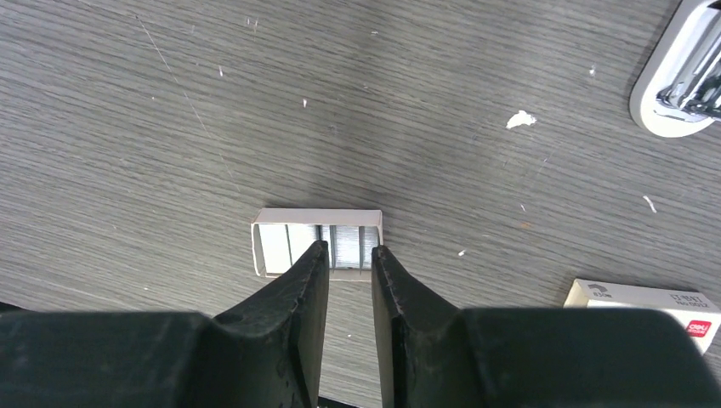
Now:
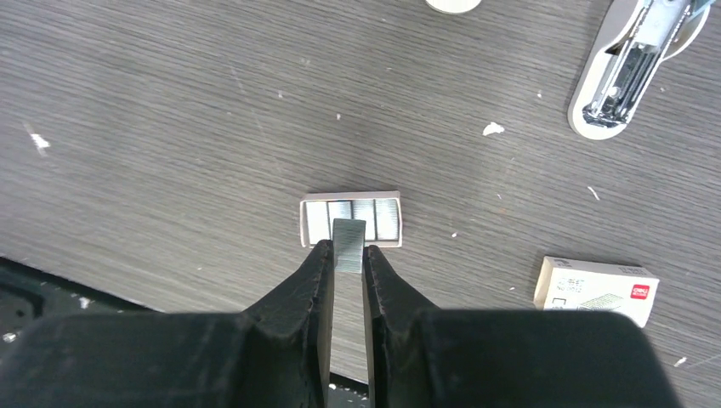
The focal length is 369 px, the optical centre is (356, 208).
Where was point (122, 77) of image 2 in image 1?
out of view
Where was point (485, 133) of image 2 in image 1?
[509, 126]
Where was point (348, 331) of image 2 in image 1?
[331, 356]
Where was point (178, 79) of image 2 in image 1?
[73, 49]
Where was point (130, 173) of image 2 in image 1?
[36, 177]
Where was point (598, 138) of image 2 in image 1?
[672, 135]
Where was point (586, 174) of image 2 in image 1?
[643, 180]
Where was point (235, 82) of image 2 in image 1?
[154, 53]
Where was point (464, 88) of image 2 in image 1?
[483, 62]
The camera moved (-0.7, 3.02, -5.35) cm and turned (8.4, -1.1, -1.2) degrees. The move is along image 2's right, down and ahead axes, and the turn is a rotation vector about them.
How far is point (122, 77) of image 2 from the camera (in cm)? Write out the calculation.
In image 1: out of view, so can't triangulate
Estimated depth ~ 21.3 cm
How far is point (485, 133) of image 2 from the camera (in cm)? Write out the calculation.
In image 1: (509, 126)
Lens distortion: small
Corrected for the turn = (509, 126) rotated by (-8.4, 1.1, 1.2) degrees = (515, 184)
Shift in y = 184 - 133 = 51 px
Pixels from centre = 184 - 208 = -24 px
Depth = (focal length * move down - pixels from centre * move ahead) / shift = (369 * 3.02 - (-24) * (-5.35)) / 51 = (1114.38 - 128.4) / 51 = 985.98 / 51 = 19.3 cm
